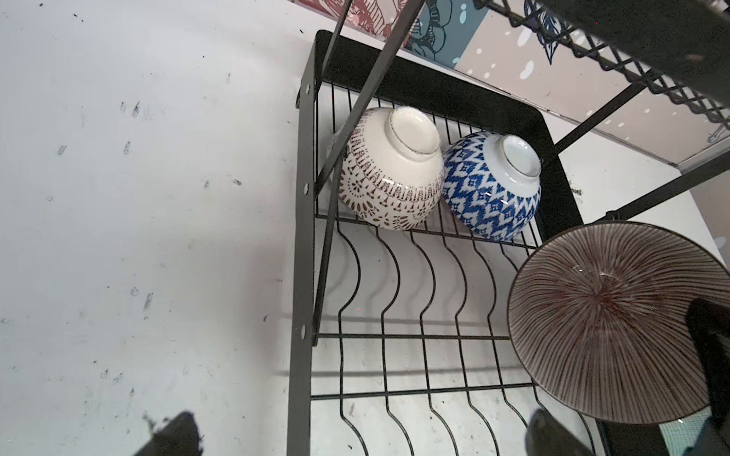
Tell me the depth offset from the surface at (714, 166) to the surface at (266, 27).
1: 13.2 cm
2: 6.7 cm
1
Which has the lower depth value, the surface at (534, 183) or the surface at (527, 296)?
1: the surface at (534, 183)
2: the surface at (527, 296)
2
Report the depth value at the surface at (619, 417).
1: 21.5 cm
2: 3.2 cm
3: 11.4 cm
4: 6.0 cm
1
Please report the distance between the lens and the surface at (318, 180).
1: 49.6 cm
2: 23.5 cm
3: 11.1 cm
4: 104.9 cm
2
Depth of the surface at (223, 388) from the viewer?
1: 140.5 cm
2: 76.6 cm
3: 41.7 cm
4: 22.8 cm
4
